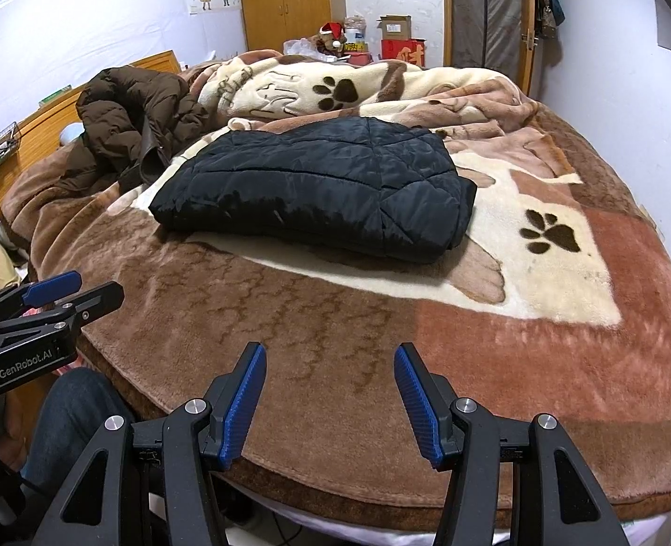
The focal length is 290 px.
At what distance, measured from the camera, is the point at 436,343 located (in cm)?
29.5

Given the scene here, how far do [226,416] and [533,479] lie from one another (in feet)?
0.30

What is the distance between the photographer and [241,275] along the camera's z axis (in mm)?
393

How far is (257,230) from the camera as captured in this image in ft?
1.33

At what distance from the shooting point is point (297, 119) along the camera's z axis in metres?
0.75

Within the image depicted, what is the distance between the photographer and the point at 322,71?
721mm

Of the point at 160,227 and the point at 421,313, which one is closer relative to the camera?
the point at 421,313

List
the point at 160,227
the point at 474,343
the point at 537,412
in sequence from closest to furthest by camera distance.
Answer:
1. the point at 537,412
2. the point at 474,343
3. the point at 160,227

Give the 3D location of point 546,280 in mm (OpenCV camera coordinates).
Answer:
(308, 9, 339)

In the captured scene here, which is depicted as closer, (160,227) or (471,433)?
(471,433)

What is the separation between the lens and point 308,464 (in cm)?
21.3

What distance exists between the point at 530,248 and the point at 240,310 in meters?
0.44

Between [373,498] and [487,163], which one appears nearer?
[373,498]

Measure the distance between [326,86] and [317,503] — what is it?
91.6cm

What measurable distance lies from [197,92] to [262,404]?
97.4 cm

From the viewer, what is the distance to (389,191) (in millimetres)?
356

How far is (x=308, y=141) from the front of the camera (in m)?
0.41

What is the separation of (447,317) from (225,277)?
30.0 centimetres

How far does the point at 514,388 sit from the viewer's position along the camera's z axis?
0.24 m

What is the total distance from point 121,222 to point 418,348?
0.66 metres

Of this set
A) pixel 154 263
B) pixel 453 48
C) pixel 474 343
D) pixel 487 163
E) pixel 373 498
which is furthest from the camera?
pixel 453 48

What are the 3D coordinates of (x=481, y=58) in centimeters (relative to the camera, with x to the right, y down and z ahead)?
(151.4, -221.1, 209.0)

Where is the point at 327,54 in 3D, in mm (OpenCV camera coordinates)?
(-47, -1679, 1768)
